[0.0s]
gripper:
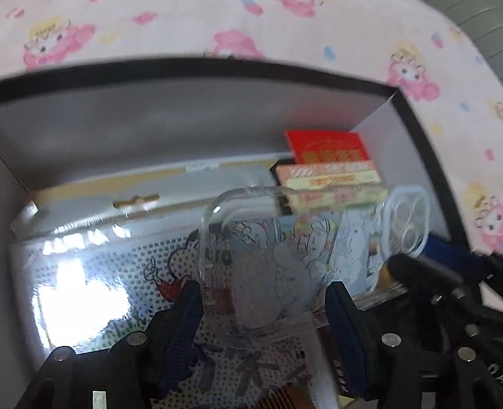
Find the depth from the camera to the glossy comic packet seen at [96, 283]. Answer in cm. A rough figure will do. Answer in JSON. {"answer_cm": 11}
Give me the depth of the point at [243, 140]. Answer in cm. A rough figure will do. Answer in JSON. {"answer_cm": 18}
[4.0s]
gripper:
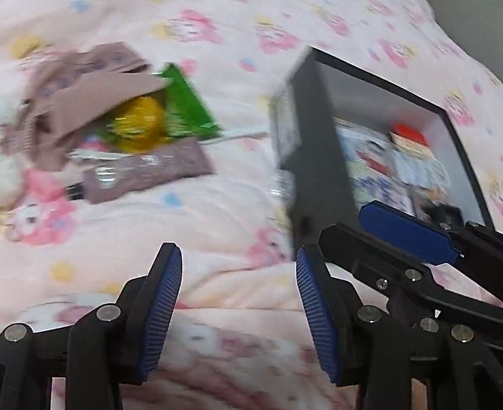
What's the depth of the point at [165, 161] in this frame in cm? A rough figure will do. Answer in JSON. {"answer_cm": 30}
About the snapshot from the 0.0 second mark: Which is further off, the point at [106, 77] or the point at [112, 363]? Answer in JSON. {"answer": "point at [106, 77]"}
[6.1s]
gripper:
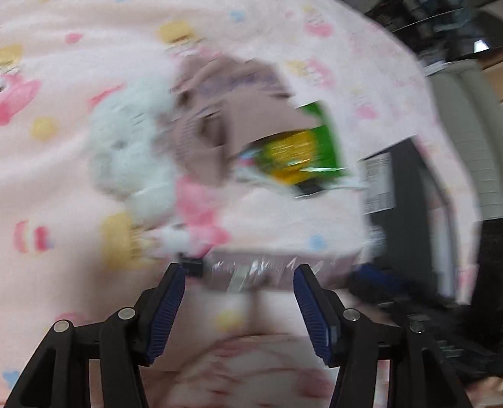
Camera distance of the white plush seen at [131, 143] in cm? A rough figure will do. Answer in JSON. {"answer_cm": 12}
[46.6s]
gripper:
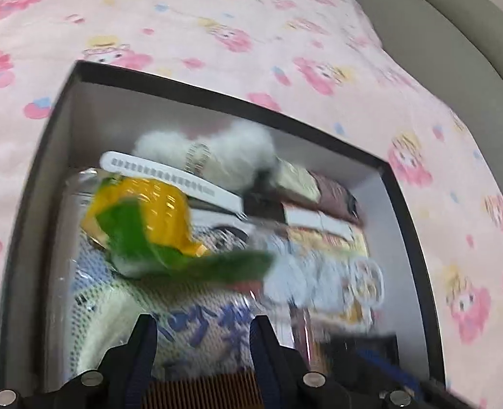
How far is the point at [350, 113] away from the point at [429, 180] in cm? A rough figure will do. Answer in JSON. {"answer_cm": 15}
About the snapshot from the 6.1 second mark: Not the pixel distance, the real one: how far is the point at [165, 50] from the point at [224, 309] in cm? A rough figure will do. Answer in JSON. {"answer_cm": 23}
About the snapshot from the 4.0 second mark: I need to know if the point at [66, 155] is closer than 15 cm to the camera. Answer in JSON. {"answer": false}
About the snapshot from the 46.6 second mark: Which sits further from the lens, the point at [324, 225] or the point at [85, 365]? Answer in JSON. {"answer": "point at [324, 225]"}
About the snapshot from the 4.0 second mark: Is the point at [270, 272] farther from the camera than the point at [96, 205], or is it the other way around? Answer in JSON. {"answer": "point at [270, 272]"}
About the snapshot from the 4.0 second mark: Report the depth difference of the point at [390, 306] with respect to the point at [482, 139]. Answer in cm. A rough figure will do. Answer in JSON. {"answer_cm": -42}
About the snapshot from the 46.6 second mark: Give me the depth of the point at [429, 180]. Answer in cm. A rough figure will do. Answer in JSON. {"answer_cm": 38}
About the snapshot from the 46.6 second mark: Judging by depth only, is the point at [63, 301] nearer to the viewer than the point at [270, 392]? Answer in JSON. {"answer": false}
